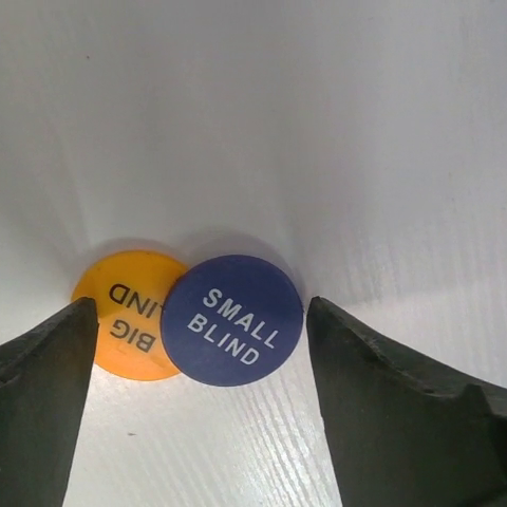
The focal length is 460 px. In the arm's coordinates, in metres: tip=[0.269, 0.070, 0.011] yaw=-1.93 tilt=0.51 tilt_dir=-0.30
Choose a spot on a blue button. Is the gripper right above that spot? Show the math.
Blue button: pixel (232, 306)
Going straight down, the gripper lands at: (202, 305)
Gap right in the image ≈ 0.010 m
Gap up in the image ≈ 0.002 m
Image right, in the arm's axes = (cos(yaw), sin(yaw)) = (cos(-1.93), sin(-1.93)) = (-0.352, -0.936)
Image up, in the arm's axes = (-sin(yaw), cos(yaw)) = (0.936, -0.352)
Move = gap right × image right + gap up × image up = 0.010 × (-0.352, -0.936) + 0.002 × (0.936, -0.352) = (-0.002, -0.010) m
Goal = tip + move = (0.269, 0.070) + (-0.002, -0.010) = (0.267, 0.060) m
Distance to move = √((-0.002)² + (-0.010)²) = 0.010 m
Lined up (within 0.02 m)? 0.010 < 0.02, so yes
